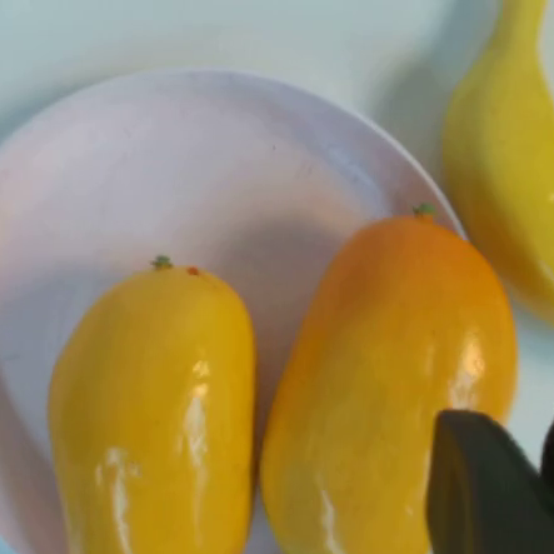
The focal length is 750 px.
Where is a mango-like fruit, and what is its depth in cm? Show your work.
Position in the image: (153, 390)
Opposite edges: (50, 429), (253, 429)
Size in the image = 253 - 50 = 203 px
Physical size: about 6.1 cm
Distance from the camera = focal length * physical size / size in the image = 750 * 6.1 / 203 = 22.5 cm
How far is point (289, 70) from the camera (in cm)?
24.5
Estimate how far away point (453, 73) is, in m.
0.24
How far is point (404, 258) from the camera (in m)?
0.20
